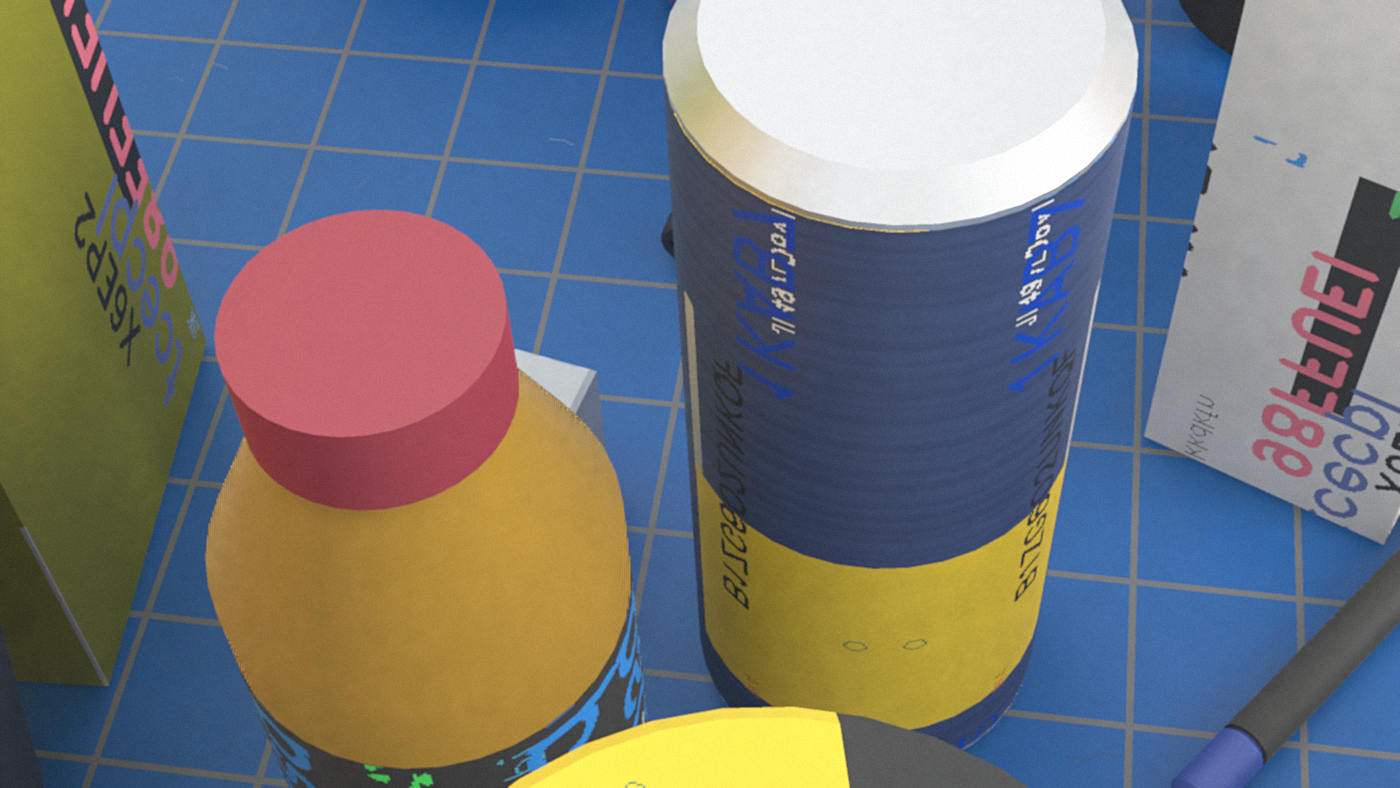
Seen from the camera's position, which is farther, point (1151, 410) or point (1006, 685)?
point (1151, 410)

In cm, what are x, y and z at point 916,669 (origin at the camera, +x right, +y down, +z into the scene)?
(3.0, 3.9, 29.3)

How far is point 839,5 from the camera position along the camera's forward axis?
9.15 inches

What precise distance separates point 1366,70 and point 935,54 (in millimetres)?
80

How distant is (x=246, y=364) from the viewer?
0.693 feet

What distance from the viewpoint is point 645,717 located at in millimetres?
280

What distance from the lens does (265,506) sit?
22.5cm

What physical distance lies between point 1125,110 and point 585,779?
105 millimetres

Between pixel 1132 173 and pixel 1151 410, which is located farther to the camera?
pixel 1132 173

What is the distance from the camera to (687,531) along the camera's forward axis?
35.1cm

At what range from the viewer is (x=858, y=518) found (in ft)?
0.861

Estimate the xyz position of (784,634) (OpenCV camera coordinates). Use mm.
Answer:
(12, 34, 292)

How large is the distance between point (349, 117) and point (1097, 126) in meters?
0.221

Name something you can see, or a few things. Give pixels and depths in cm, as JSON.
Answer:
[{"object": "can", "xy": [886, 333], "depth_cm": 23.2}]

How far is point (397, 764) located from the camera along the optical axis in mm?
240

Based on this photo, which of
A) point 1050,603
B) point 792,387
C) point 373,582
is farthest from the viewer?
point 1050,603

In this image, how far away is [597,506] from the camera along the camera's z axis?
0.787ft

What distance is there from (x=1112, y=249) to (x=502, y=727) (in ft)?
0.618
